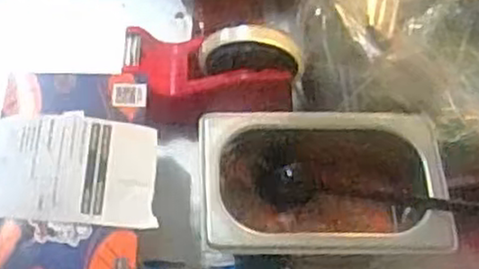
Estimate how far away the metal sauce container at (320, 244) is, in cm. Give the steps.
Opposite edges: (198, 184), (447, 184)
Real span ≈ 19.1 cm
Apparent span = 447 − 198 = 249 px
Focal length ≈ 720 px
Distance from the camera = focal length × real span / apparent span = 720 × 19.1 / 249 = 55.2 cm
